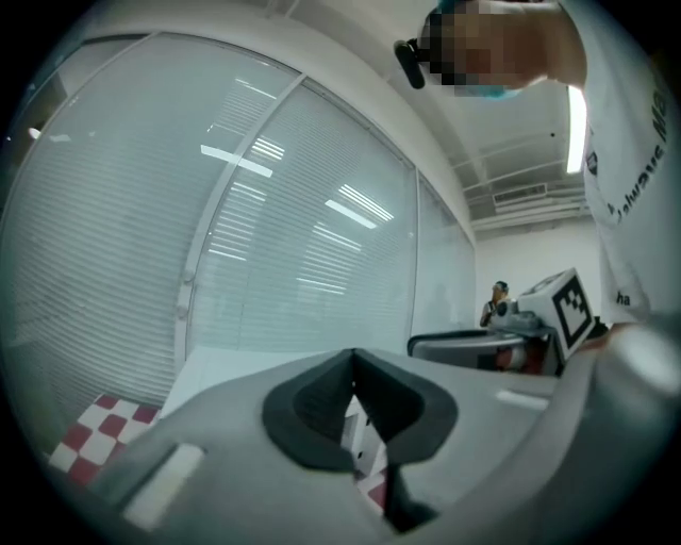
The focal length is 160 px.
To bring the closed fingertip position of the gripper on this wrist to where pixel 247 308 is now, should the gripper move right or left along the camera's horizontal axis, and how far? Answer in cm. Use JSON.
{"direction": "left", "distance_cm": 35.4}

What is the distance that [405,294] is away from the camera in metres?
1.103

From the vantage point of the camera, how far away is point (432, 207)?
60.12 inches

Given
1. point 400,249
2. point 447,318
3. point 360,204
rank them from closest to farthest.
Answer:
point 360,204, point 400,249, point 447,318

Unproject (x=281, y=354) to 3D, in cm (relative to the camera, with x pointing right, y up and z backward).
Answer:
(-23.5, -31.8, -55.3)

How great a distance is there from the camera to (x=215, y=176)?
455mm

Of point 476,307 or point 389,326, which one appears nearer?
point 389,326

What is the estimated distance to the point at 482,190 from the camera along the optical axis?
2505mm

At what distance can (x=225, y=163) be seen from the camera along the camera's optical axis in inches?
18.64

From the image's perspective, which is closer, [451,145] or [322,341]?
[322,341]

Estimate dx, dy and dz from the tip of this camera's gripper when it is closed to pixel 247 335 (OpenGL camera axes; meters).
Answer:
(-0.354, -0.179, -0.401)

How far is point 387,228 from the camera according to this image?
1031mm

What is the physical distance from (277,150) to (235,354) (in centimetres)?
86.6

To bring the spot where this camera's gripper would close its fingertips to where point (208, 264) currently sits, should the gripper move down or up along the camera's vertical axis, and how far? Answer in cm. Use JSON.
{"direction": "up", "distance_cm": 7.9}

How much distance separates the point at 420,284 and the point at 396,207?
0.650 metres

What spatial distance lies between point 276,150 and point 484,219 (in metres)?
3.837

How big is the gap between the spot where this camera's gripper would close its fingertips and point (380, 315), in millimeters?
878

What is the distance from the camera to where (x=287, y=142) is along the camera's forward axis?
2.090ft

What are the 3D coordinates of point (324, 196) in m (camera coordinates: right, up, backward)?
(-0.094, 0.377, -0.752)

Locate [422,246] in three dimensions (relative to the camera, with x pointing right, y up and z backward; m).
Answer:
(0.697, 0.223, -1.304)

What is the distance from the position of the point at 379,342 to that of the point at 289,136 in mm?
1241

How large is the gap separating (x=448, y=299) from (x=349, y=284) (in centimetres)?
146.1

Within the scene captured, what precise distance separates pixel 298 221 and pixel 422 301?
3.736ft

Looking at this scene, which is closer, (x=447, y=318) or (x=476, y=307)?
(x=447, y=318)

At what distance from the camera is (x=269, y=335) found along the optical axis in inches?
22.15

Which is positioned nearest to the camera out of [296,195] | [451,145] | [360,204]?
[296,195]

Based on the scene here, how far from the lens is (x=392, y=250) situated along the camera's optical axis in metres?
1.041
